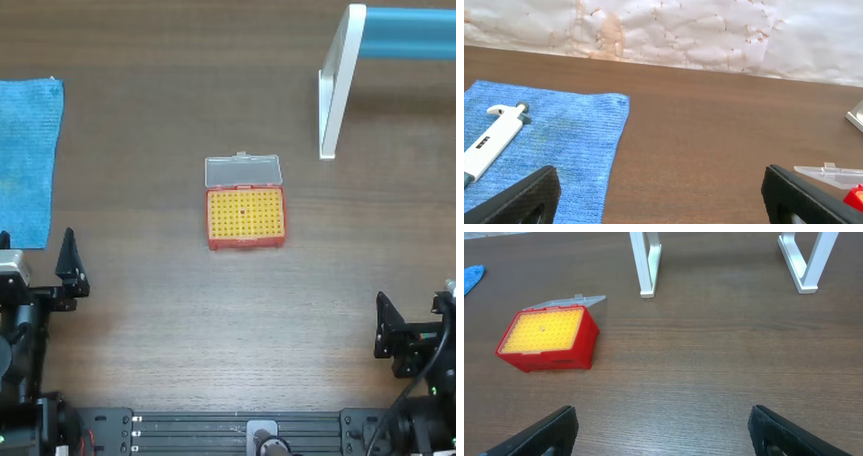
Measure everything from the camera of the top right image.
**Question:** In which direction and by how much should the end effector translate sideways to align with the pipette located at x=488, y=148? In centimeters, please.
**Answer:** Left by 22.0 centimeters

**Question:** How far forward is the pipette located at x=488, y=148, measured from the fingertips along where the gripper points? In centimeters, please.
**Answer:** 15.0 centimeters

